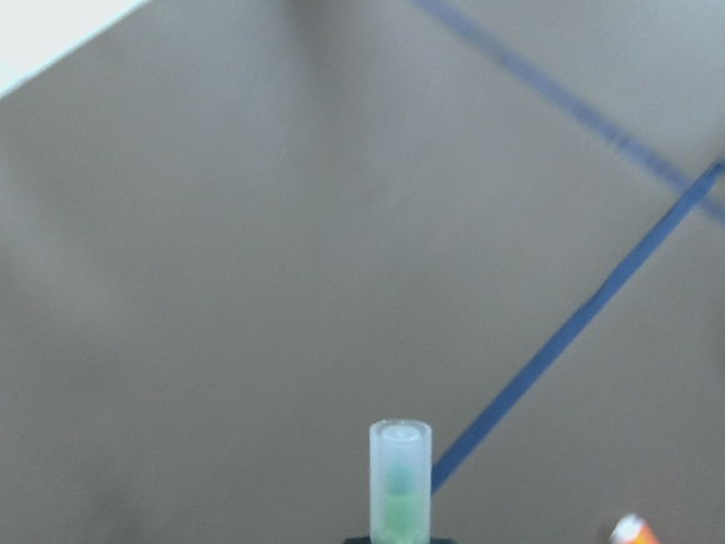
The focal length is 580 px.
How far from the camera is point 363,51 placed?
0.424m

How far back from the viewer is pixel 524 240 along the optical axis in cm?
36.3

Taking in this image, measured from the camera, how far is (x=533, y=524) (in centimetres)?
30.1

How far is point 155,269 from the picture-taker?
360 millimetres

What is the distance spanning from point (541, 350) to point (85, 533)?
0.870 feet

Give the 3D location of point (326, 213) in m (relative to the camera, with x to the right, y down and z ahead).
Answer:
(-0.023, -0.038, 0.373)

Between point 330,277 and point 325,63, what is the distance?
168mm

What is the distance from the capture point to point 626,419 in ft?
1.050

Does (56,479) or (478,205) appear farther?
(478,205)

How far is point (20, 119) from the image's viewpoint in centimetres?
40.5

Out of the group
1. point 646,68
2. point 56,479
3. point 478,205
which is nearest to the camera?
point 56,479

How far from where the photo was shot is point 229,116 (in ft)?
1.323

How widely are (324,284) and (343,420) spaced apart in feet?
0.269

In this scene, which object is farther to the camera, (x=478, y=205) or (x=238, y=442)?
(x=478, y=205)

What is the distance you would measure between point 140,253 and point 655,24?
0.403m

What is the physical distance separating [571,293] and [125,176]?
29.6 centimetres

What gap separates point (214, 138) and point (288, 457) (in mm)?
217

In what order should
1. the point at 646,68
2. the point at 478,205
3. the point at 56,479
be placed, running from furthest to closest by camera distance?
the point at 646,68 > the point at 478,205 > the point at 56,479

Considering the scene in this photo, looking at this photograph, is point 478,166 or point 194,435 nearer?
point 194,435

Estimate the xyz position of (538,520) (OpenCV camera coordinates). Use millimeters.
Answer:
(90, 128, 301)

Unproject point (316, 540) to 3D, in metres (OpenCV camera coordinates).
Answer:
(-0.023, 0.138, 0.299)

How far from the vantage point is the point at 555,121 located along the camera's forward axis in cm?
39.8

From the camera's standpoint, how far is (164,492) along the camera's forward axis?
1.016ft
